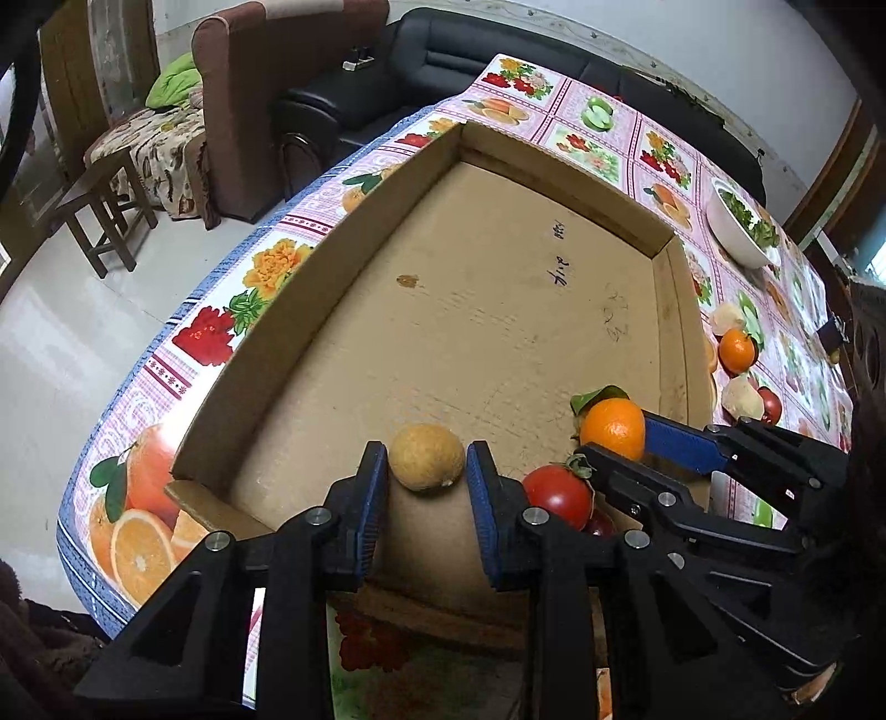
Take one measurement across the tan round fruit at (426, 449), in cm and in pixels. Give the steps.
Real size ≈ 2.4 cm
Edge pixels: (426, 423), (426, 492)
Size in pixels = 492 − 423 = 69 px
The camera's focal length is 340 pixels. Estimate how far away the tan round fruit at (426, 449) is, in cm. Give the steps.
Depth = focal length × real size / size in pixels = 340 × 2.4 / 69 = 11.8 cm
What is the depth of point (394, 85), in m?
1.053
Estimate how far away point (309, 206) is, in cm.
20.3
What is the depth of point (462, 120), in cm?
30.2
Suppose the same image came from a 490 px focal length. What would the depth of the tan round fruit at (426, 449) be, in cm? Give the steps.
Depth = focal length × real size / size in pixels = 490 × 2.4 / 69 = 17.0 cm
